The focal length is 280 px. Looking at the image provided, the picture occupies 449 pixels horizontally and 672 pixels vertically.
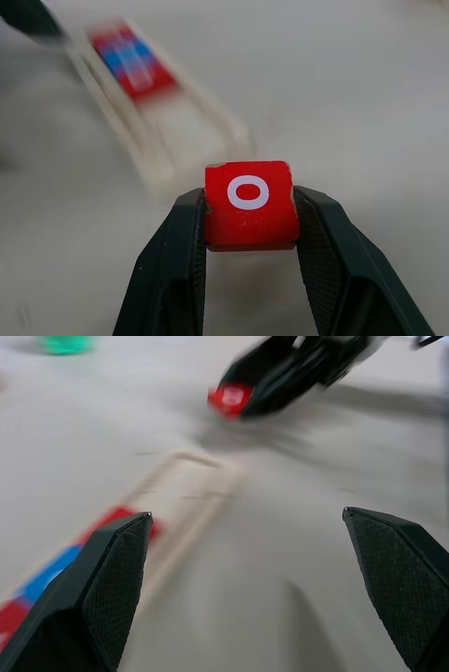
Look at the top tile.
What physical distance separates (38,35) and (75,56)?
2.40 inches

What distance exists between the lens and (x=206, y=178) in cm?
9.8

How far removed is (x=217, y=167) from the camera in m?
0.100

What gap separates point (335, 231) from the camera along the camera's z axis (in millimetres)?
67

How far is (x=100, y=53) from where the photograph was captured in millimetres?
212

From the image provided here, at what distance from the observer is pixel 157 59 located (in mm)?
206

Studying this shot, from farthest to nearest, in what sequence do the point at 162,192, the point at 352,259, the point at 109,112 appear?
the point at 109,112, the point at 162,192, the point at 352,259

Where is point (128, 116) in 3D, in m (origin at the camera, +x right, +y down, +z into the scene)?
(-0.059, -0.032, 0.173)

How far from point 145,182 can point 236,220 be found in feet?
0.231

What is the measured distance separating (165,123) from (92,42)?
11.9 centimetres

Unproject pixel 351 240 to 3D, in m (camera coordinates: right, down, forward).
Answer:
(0.031, 0.017, 0.065)

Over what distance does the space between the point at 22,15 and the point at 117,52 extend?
0.065 m

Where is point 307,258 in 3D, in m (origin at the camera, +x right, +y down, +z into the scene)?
(0.025, 0.026, 0.078)

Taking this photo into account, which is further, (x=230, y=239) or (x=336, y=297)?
(x=230, y=239)

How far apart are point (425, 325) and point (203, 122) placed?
5.33 inches

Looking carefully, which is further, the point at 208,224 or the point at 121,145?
the point at 121,145

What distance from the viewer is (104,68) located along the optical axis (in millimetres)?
202

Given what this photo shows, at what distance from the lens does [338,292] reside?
0.200 ft

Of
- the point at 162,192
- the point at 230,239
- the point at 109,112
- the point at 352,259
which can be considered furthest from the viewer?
the point at 109,112

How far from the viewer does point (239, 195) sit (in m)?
0.092

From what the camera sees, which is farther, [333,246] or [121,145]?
[121,145]

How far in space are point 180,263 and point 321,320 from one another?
0.040 meters

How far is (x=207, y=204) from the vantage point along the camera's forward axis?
9.1 centimetres
